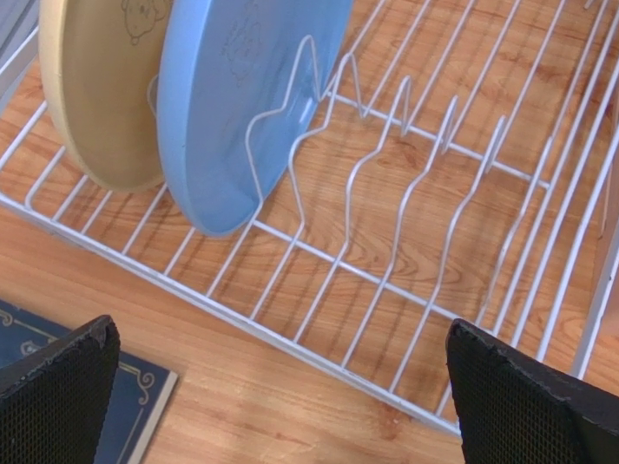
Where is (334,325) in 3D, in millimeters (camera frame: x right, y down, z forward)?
(15, 59, 354)

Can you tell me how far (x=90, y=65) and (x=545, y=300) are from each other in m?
0.30

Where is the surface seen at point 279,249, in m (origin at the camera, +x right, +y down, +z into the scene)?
(-0.020, 0.012, 0.372)

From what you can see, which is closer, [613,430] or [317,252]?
[613,430]

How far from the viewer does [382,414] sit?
334 mm

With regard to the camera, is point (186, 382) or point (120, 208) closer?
point (186, 382)

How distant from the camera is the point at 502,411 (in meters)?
0.11

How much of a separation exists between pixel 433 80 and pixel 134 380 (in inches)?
11.65

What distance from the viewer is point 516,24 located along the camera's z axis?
17.99 inches

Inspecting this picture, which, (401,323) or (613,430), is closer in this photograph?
(613,430)

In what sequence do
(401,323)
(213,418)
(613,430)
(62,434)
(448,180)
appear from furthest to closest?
(448,180), (401,323), (213,418), (62,434), (613,430)

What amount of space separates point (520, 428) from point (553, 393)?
12 mm

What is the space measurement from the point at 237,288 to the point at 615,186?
264mm

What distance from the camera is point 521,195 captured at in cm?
39.8

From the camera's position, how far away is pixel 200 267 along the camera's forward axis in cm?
36.3

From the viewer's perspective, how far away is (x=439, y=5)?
461mm

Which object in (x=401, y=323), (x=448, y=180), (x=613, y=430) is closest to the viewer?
(x=613, y=430)

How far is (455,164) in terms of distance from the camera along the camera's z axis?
0.41 metres

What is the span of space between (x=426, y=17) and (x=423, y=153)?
12.3 cm

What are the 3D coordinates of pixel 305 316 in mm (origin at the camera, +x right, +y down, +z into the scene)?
(-3, 53, 347)

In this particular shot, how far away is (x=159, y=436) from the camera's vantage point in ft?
1.05

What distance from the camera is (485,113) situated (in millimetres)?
423

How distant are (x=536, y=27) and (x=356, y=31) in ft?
0.47
